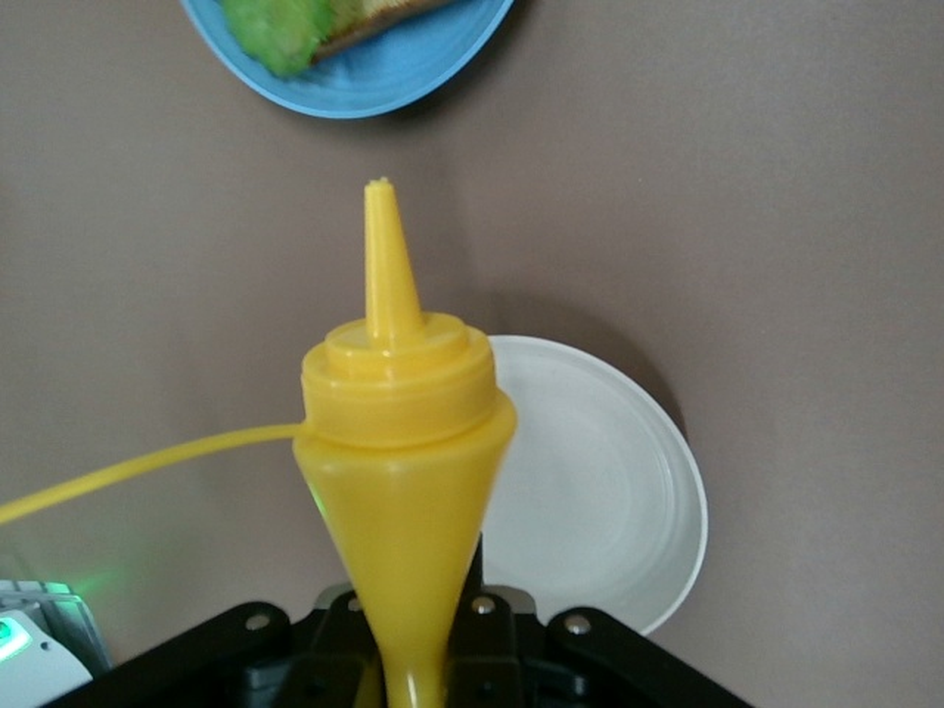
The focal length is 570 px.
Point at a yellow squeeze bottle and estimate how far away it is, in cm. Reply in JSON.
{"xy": [407, 427], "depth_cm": 10.0}
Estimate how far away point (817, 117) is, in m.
0.245
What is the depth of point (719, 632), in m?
0.319
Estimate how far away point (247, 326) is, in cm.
37.9
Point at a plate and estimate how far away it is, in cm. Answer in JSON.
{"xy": [391, 70], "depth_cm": 29.3}
